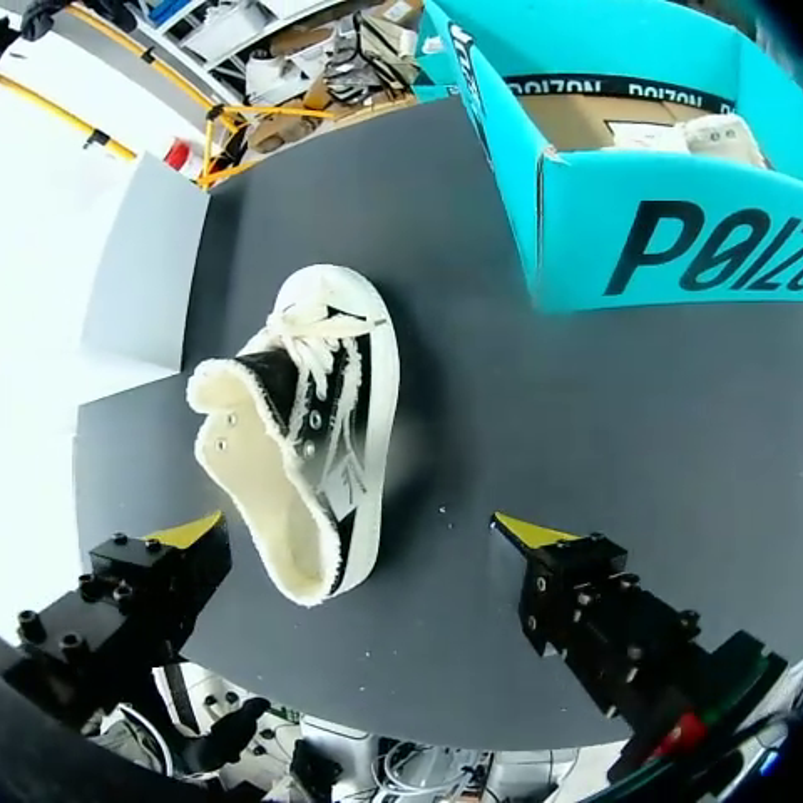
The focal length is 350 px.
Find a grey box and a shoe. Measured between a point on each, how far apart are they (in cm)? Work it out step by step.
Grey box: at (141, 270), depth ≈ 33.6 cm
Shoe: at (310, 445), depth ≈ 19.1 cm
Offset across the image ≈ 29.1 cm
Depth offset = 33.6 - 19.1 = 14.5 cm
Distance = √(offset across the image² + depth offset²) = √(29.1² + 14.5²) = 32.5 cm
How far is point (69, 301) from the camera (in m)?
0.486
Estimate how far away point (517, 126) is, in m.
0.104
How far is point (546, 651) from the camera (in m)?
0.062
